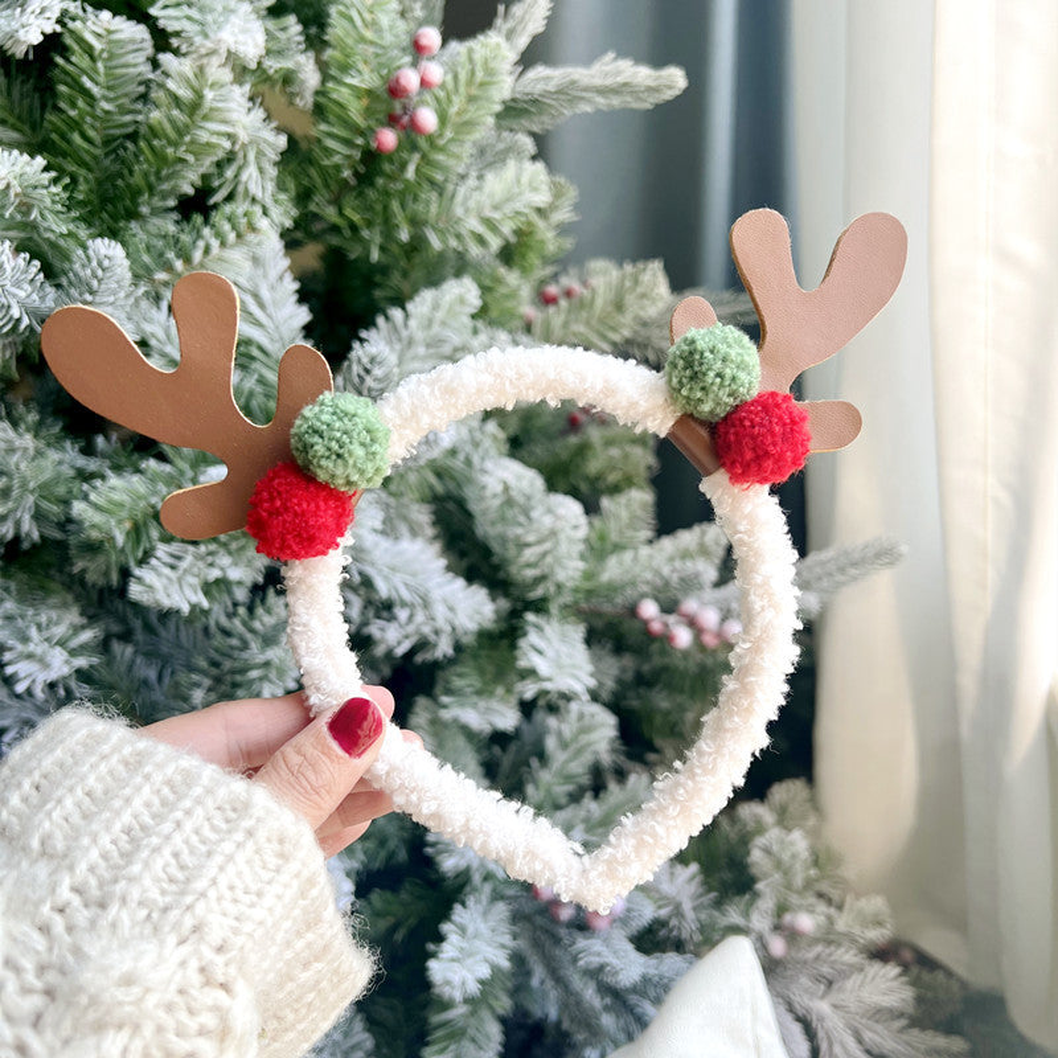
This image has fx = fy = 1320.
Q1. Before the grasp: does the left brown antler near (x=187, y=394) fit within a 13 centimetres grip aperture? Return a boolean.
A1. True

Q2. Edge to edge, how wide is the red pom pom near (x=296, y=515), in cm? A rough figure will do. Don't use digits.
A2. Three centimetres

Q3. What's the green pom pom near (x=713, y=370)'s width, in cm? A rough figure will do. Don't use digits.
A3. Three centimetres

